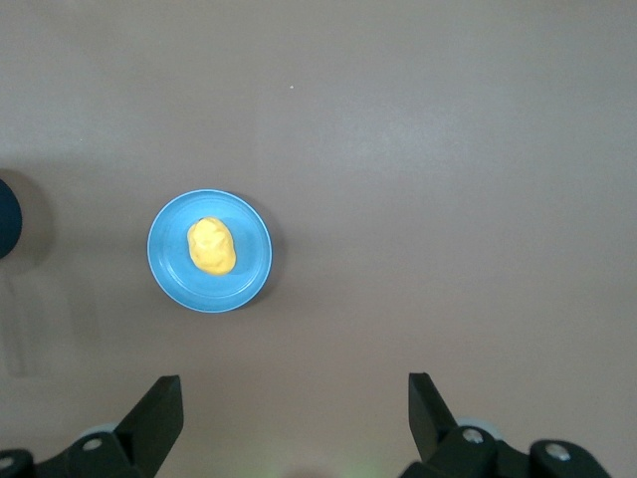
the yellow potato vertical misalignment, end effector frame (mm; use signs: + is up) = +8
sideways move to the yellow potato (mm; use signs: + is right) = -147
